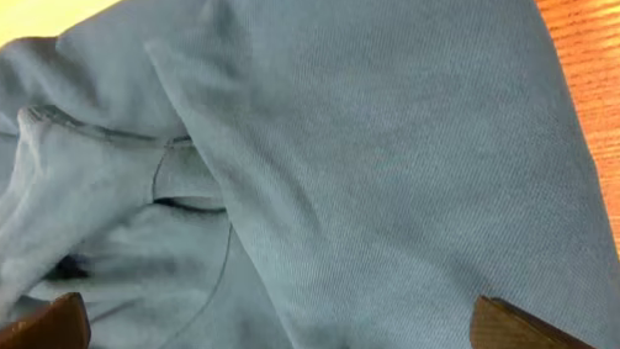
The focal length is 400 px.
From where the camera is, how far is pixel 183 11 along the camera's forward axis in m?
0.214

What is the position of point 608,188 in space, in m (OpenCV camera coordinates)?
(0.118, 0.005, 0.164)

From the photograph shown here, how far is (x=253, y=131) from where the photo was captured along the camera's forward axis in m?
0.166

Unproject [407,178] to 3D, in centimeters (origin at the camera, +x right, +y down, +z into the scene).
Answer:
(3.6, 0.1, 15.0)

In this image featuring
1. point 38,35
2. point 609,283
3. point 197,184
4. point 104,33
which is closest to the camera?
point 609,283

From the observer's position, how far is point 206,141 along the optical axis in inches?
6.75

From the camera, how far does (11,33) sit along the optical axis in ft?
0.867

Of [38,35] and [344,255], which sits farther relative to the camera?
[38,35]

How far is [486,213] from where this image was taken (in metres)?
0.142

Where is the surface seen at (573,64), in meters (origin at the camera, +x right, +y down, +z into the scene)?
(0.103, -0.043, 0.161)

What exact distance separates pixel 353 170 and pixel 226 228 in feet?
0.304

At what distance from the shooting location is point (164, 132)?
22.0 cm

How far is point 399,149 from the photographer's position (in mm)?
149

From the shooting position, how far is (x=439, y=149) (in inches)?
5.65

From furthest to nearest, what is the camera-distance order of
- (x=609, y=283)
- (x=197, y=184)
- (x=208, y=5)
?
(x=197, y=184) > (x=208, y=5) > (x=609, y=283)

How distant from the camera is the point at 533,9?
0.131m

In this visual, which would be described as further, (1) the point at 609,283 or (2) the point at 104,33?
(2) the point at 104,33

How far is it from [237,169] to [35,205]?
0.531ft

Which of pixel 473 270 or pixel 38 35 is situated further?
pixel 38 35

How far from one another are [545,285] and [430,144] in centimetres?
6.1

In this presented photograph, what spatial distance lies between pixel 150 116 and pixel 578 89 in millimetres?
206

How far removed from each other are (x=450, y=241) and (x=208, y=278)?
0.480 feet

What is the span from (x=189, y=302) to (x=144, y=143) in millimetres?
102
